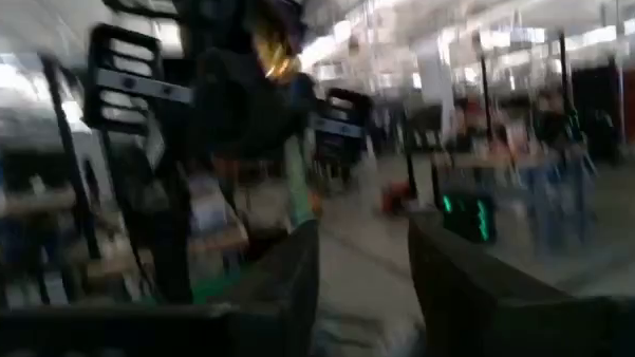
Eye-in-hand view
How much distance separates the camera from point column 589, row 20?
Maybe 12.5ft.

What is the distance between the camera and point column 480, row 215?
About 10.8ft from the camera.

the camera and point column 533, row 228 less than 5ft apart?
no

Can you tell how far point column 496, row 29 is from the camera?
Approximately 13.5ft.

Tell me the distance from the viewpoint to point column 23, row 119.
Looks like 11.8ft.

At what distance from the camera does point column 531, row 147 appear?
I'd estimate 10.5ft.

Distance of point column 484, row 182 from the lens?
Somewhere near 11.3ft.

